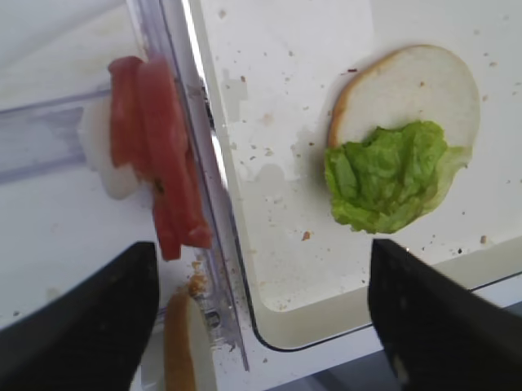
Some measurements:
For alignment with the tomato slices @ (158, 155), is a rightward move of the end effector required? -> No.
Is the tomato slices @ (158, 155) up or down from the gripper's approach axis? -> up
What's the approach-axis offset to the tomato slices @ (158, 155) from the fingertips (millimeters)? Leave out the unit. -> 36
